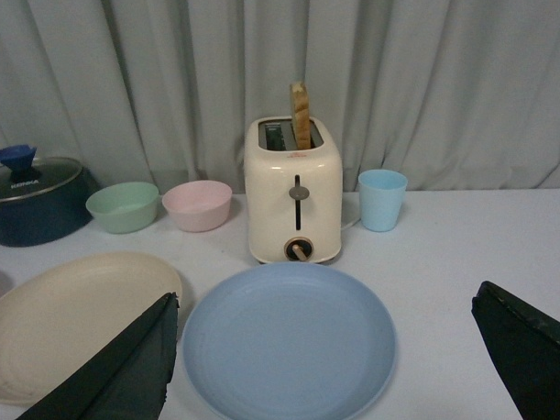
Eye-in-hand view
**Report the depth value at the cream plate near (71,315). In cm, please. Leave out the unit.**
45.3

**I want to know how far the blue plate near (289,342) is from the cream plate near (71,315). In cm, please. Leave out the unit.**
27.6

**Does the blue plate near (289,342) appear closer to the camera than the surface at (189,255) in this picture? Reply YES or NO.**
YES

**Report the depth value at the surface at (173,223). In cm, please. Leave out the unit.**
64.9

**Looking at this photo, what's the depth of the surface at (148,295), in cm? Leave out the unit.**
48.0

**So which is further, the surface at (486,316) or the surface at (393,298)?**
surface at (393,298)

